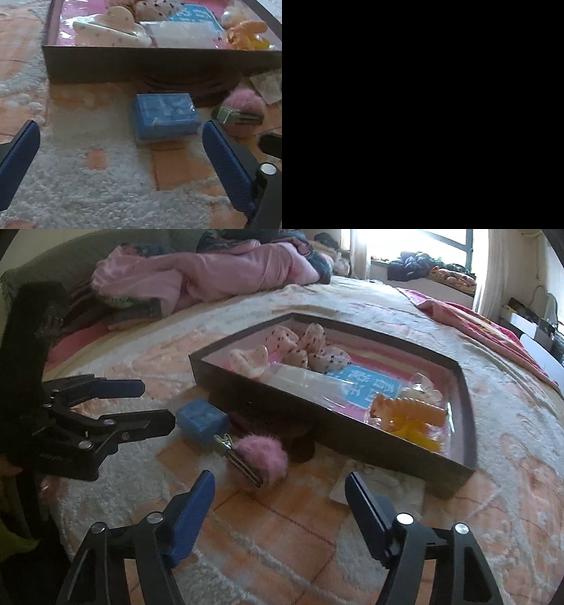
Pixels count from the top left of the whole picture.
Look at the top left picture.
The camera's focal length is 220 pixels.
Tell me how far into the scene the cream heart clip @ (111, 25) sits, measured from the camera. Report lengths in centimeters. A rough figure will do.
=> 19cm
Tell me how far into the scene the small blue box @ (162, 114) sits, measured from the camera. Report lengths in centimeters. A rough figure will do.
=> 14cm
Tell me how far into the scene the white card @ (267, 84) sits, measured from the camera. Report lengths in centimeters. A rough figure will do.
=> 21cm
Tell me how far into the scene the pink pompom hair clip @ (243, 105) sits, measured from the camera. Report lengths in centimeters. A rough figure will do.
=> 15cm
Tell me how far into the scene the dark shallow tray @ (170, 61) sits, measured from the camera. Report lengths in centimeters. A rough figure will do.
=> 18cm
